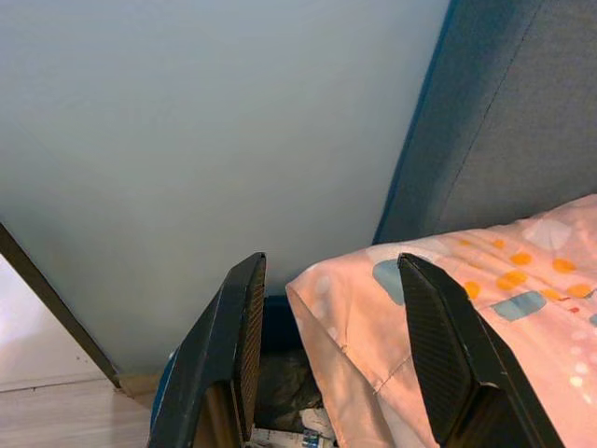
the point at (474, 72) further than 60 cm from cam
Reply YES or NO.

NO

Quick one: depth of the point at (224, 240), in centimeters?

48.8

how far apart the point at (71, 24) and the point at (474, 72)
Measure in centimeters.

30.3

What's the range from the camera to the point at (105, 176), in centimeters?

38.5

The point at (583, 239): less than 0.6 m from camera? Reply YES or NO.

YES

